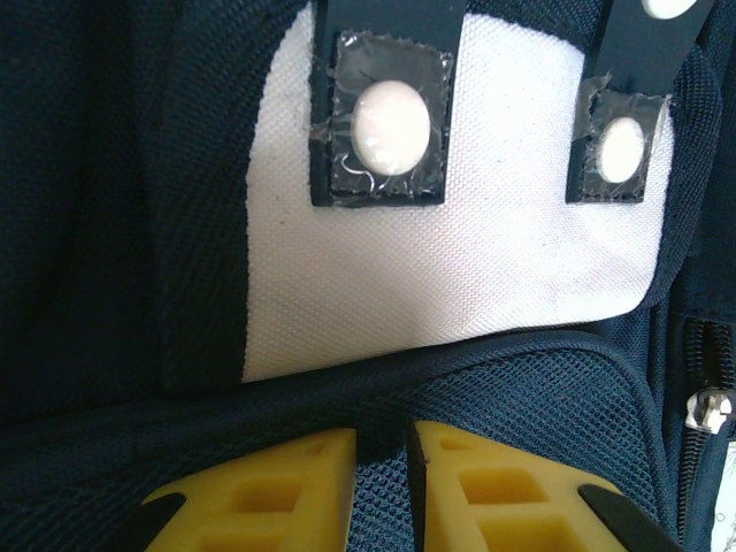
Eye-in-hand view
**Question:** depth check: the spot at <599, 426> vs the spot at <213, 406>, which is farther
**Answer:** The spot at <599, 426>

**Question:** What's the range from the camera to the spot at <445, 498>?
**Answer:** Roughly 0.060 m

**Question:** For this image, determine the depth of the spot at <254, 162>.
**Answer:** Roughly 0.061 m

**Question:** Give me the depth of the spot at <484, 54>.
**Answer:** Roughly 0.072 m

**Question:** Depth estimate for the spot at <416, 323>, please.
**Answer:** Roughly 0.079 m

